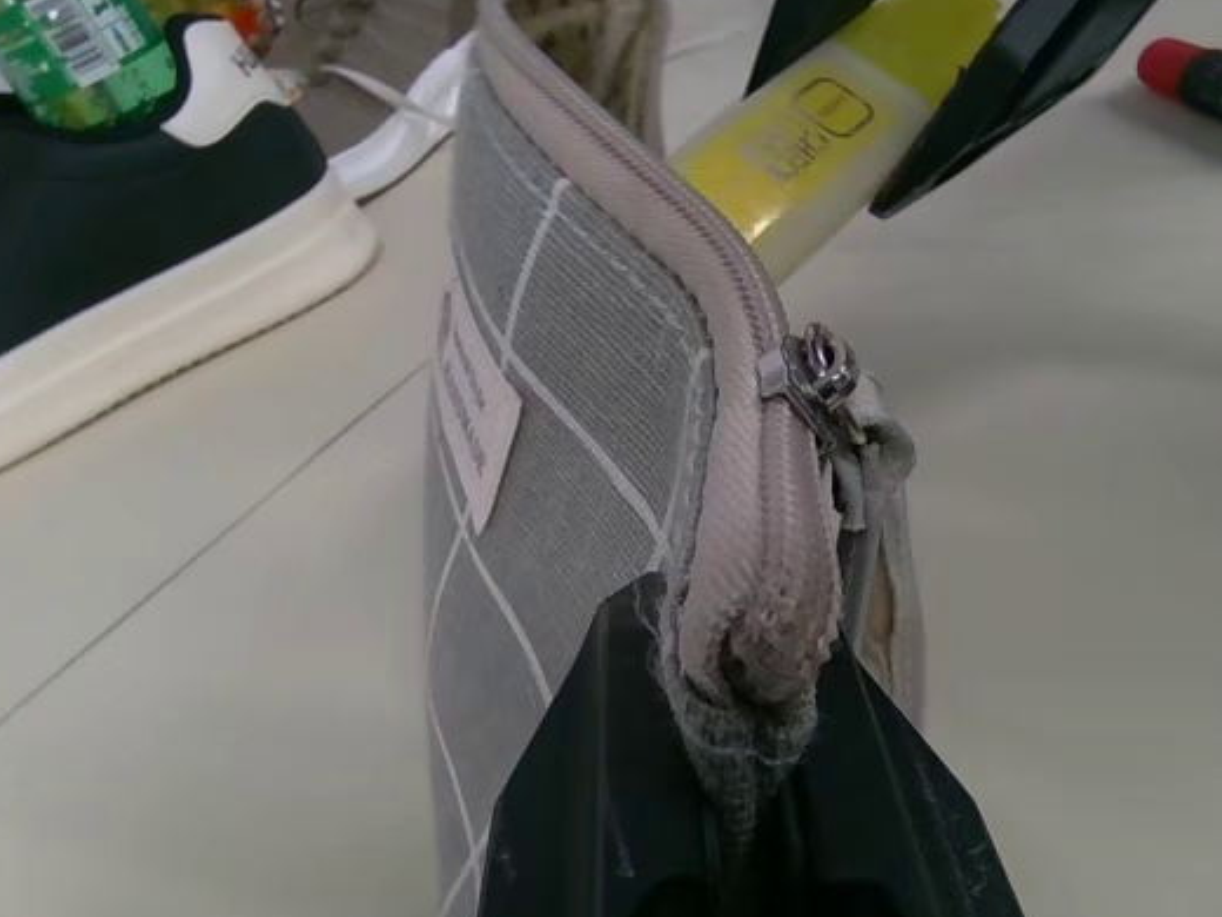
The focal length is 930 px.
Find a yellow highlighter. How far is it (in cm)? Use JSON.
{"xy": [795, 161], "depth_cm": 14.5}
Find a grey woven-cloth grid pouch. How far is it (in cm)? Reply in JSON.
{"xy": [607, 447], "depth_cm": 11.3}
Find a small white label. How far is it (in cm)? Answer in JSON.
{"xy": [478, 400], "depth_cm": 14.5}
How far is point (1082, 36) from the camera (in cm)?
14.2
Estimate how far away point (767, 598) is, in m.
0.06
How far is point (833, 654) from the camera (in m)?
0.07
